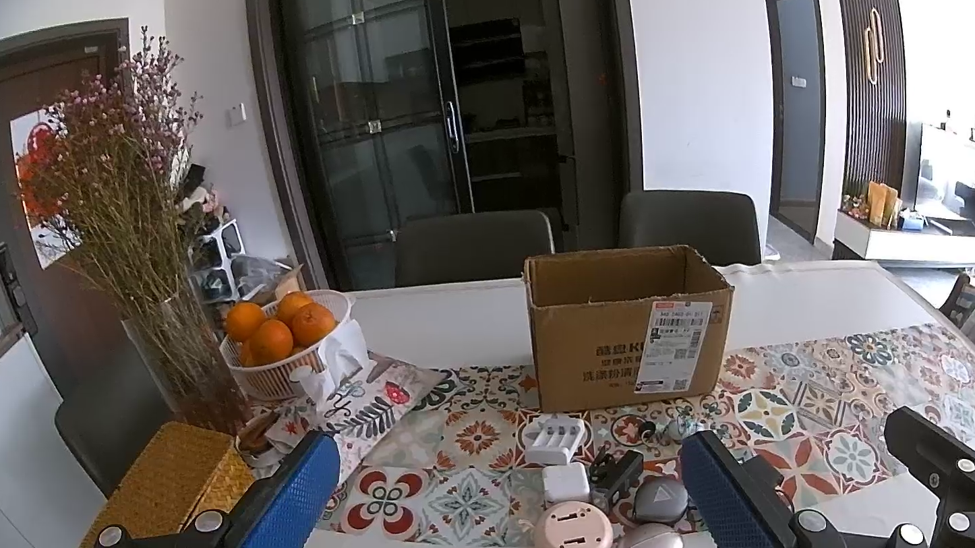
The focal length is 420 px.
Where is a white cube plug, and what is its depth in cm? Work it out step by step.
Position in the image: (566, 482)
Edges: (543, 486), (588, 481)
Size in the image = √((588 − 543)² + (486 − 481)²) = 45 px
Real size ≈ 4.4 cm
Depth = focal length × real size / size in the image = 420 × 4.4 / 45 = 41.1 cm
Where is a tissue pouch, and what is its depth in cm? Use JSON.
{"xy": [363, 398], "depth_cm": 48.4}
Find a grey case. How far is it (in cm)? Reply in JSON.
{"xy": [660, 499], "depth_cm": 35.1}
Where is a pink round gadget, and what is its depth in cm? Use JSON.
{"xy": [574, 534], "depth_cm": 32.7}
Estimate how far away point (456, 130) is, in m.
1.567
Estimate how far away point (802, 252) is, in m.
2.530
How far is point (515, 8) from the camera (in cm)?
143.9
